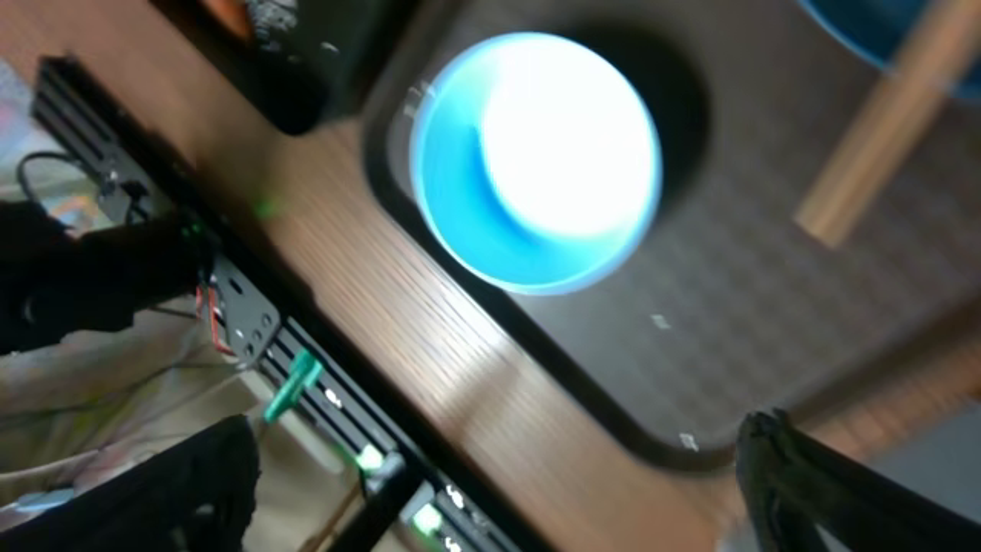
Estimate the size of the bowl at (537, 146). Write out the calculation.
Real span ≈ 12.5 cm
Edge pixels: (442, 70), (628, 255)
Span in the image = sqrt((628 - 442)^2 + (255 - 70)^2) = 262 px
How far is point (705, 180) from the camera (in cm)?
25.1
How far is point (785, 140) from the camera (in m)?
0.233
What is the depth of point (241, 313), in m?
0.383
